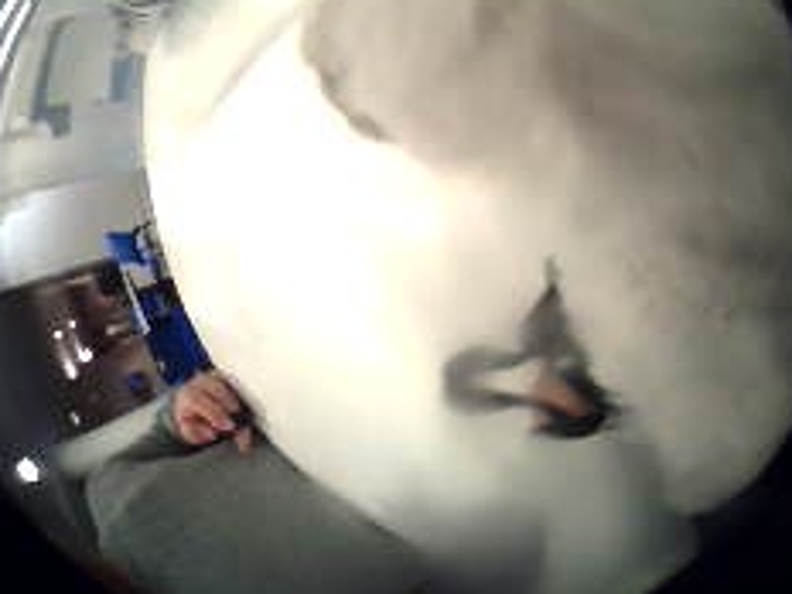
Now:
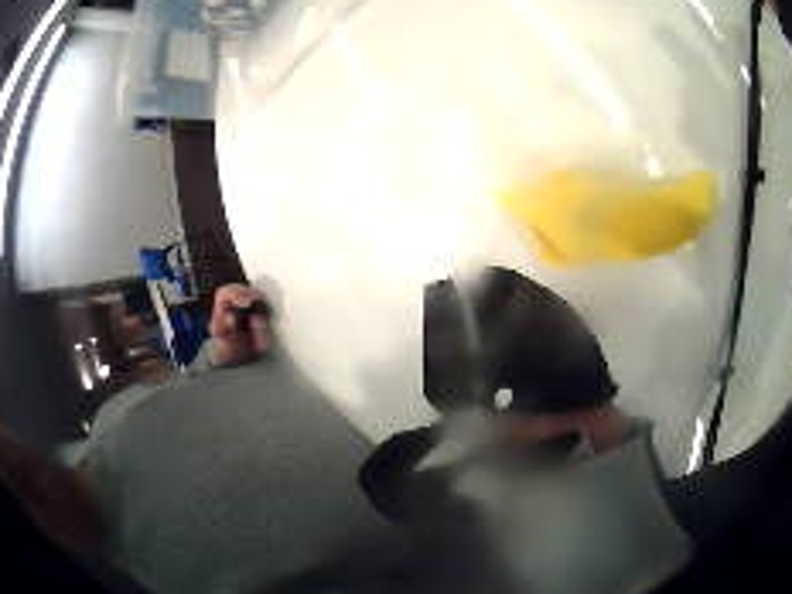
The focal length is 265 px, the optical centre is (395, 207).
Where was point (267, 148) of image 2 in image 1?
[207, 224]
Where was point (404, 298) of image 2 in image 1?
[447, 493]
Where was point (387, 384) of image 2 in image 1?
[409, 518]
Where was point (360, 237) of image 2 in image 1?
[381, 428]
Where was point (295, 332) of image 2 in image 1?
[286, 444]
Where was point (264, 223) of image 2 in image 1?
[222, 325]
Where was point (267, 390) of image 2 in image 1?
[263, 486]
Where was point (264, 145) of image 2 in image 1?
[201, 215]
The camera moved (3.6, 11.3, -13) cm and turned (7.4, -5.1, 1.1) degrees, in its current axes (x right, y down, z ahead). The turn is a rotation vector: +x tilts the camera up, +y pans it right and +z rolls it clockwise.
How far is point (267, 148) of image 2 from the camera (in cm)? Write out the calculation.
Same point in image 1: (207, 224)
Lens distortion: too large to triangulate
Depth by eye ≈ 31.0 cm
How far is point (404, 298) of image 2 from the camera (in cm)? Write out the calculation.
Same point in image 1: (447, 493)
Lens distortion: too large to triangulate
Depth by eye ≈ 21.0 cm
